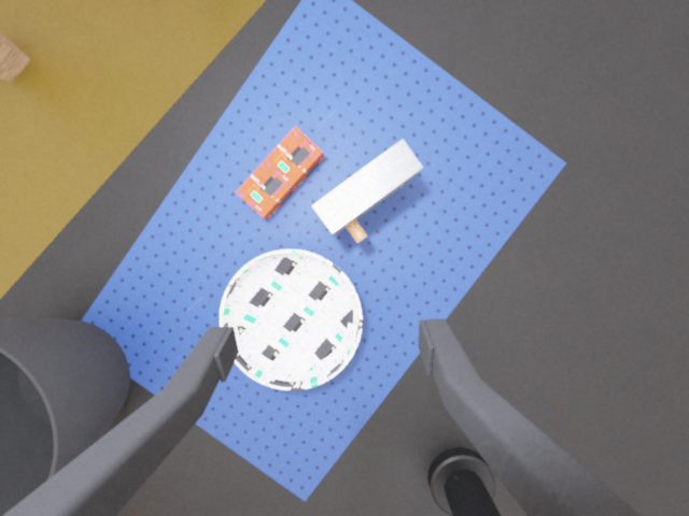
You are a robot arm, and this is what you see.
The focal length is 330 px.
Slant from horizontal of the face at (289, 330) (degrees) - 0 deg
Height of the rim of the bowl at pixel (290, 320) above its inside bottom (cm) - 4.9 cm
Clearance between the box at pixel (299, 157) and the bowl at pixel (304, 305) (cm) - 4.8 cm
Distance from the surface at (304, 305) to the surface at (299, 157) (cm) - 19.9 cm
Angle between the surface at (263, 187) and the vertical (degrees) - 90 deg
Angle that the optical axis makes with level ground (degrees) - 86 deg
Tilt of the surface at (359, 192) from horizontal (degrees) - 0 deg
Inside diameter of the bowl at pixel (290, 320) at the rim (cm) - 17.1 cm
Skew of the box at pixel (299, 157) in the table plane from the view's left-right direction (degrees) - 47 deg
